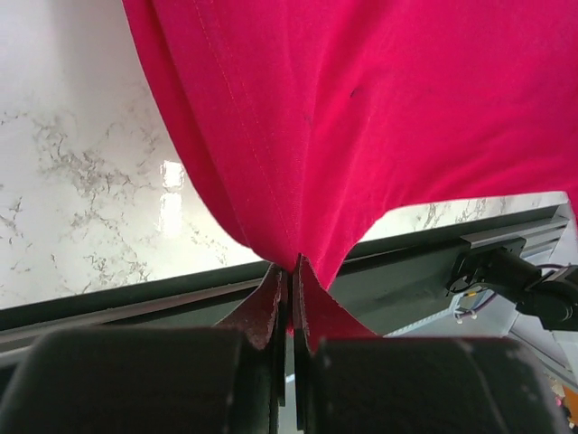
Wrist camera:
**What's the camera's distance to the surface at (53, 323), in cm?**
21.1 centimeters

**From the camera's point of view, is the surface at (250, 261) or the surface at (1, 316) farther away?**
the surface at (250, 261)

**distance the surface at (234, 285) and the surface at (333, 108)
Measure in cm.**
15.1 centimeters

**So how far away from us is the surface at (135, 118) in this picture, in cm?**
18.3 centimeters

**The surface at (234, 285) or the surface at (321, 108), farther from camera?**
the surface at (234, 285)

